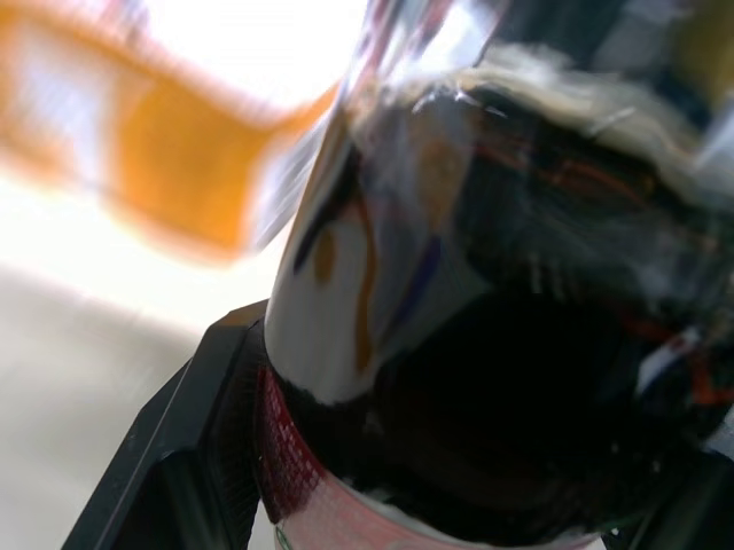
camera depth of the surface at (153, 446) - 6 centimeters.
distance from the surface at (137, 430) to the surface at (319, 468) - 3 centimeters.
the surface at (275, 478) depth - 6 centimeters.
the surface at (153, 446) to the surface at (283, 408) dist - 2 centimeters.
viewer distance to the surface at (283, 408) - 6 centimeters.
